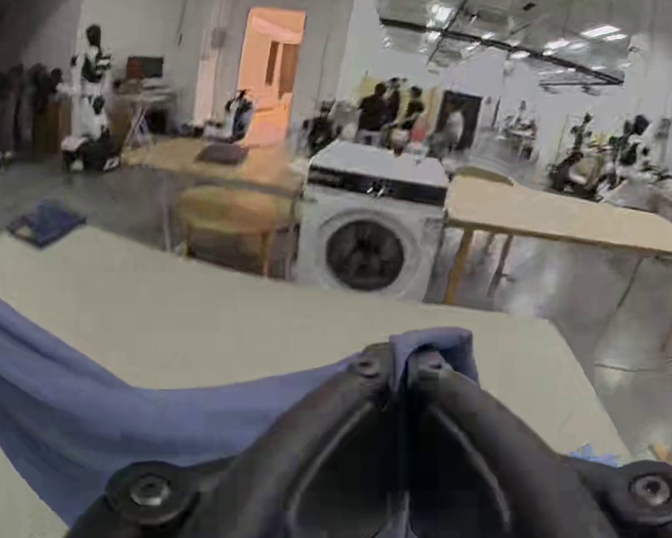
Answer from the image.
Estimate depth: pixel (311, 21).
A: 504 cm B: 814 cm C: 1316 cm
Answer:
A
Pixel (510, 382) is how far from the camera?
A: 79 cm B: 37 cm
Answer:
A
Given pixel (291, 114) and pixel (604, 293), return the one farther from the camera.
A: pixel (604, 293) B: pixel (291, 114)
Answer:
B
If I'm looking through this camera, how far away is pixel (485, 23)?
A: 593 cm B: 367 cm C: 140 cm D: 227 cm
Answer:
A
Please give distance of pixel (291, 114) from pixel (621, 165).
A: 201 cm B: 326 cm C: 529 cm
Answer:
C
